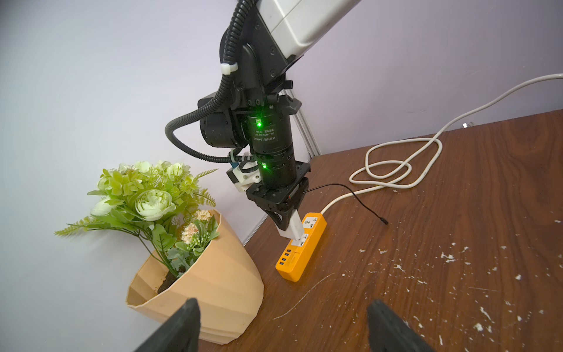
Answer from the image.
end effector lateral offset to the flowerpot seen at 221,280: Left by 9.6 cm.
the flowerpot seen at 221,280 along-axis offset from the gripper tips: 16.0 cm.
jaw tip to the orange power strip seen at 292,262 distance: 32.1 cm.
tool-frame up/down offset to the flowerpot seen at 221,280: Down by 17.3 cm.
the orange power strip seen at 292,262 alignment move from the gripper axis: Right by 2.1 cm; down by 21.5 cm.
